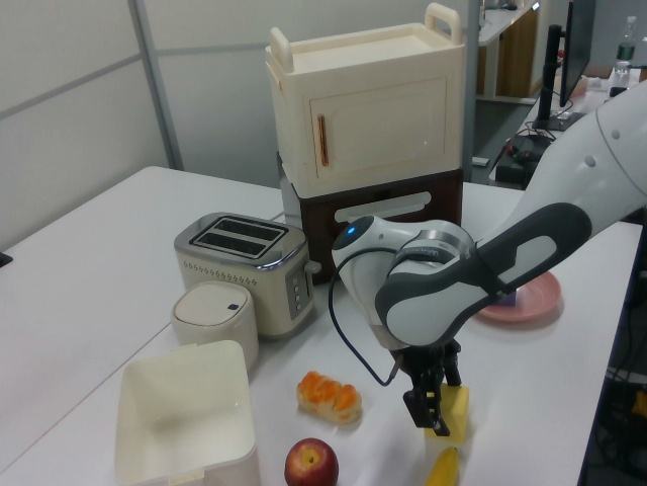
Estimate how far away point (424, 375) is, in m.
0.874
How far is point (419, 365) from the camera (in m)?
0.857
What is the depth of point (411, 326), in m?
0.688
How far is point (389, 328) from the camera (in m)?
0.709
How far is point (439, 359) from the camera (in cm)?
86.4
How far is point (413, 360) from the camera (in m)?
0.853
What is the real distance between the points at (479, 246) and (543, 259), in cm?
6.5
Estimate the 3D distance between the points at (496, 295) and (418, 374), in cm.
25.2
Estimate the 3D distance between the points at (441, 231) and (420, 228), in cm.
2.8
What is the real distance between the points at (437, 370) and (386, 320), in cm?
23.8
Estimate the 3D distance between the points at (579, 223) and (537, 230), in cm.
4.0
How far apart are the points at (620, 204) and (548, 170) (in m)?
0.075
